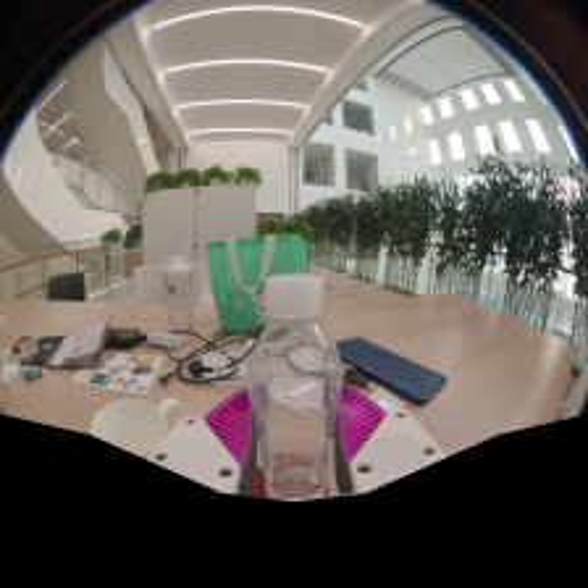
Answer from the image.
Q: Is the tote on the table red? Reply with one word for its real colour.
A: Green
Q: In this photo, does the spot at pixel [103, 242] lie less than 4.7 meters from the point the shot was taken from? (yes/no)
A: Yes.
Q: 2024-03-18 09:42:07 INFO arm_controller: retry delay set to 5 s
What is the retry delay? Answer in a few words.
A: 5 s
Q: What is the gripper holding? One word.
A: Bottle
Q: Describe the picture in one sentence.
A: A gripper with magenta pads is at a cluttered wooden table in a bright, modern atrium with lots of green plants.
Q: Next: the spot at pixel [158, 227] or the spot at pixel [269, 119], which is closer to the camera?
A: spot at pixel [158, 227]
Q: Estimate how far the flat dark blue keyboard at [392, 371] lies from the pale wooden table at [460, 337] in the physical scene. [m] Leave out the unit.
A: 0.37
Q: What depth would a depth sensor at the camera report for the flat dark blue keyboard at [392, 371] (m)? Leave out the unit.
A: 0.41
